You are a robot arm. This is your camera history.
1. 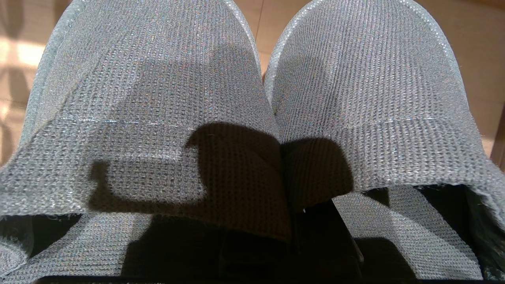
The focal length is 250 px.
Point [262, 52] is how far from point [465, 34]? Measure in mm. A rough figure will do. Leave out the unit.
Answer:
416
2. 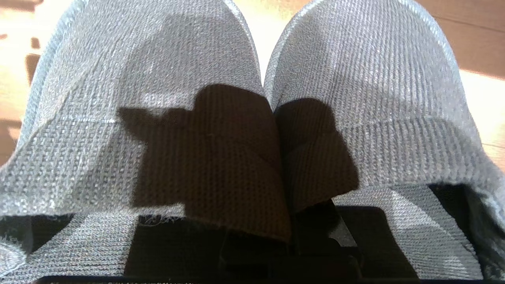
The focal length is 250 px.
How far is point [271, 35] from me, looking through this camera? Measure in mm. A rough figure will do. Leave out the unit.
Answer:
425
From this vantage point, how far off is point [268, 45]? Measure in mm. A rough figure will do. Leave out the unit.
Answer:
428
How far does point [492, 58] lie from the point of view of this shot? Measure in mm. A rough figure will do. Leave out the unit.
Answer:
436
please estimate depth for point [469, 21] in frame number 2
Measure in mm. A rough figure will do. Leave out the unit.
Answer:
422
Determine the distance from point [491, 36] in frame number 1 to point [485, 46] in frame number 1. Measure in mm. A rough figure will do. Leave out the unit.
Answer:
23
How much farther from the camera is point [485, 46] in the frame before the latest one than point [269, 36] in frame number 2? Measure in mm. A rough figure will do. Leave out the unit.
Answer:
87
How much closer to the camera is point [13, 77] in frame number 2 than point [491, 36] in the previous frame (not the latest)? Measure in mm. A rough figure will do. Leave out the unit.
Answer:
71
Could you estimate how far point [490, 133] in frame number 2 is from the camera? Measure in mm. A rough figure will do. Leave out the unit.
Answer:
475
